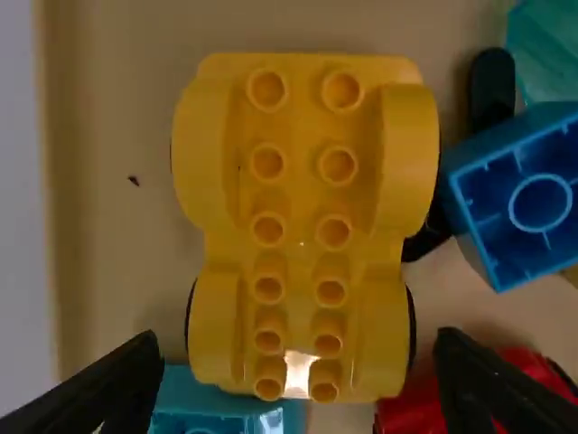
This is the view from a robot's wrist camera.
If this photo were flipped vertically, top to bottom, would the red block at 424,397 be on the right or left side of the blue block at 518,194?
left
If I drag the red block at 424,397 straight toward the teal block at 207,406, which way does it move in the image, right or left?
left
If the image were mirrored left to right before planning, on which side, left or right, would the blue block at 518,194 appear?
left
